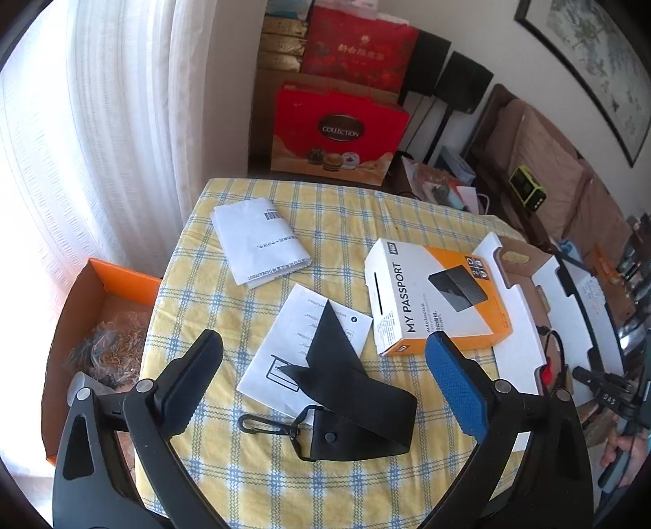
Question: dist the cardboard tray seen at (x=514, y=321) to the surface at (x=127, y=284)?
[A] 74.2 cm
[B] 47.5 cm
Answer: [B]

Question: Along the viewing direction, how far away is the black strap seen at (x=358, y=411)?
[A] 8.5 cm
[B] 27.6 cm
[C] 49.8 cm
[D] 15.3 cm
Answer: [D]

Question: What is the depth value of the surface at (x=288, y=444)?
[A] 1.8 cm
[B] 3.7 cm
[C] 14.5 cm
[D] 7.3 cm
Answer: [C]

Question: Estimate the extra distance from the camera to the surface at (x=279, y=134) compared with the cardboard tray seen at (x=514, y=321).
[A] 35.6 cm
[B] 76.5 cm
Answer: [A]

